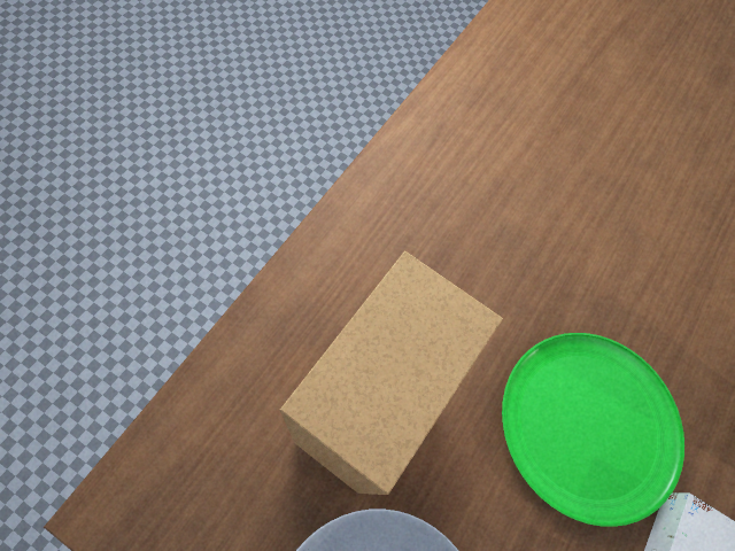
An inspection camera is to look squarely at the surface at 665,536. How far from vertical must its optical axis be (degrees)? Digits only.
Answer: 90
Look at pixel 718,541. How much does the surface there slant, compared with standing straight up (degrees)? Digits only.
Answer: 90
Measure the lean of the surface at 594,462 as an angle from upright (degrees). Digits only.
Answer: 90
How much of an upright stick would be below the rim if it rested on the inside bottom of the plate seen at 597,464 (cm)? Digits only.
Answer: 1.1
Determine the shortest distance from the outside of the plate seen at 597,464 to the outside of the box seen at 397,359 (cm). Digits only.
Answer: 7.6
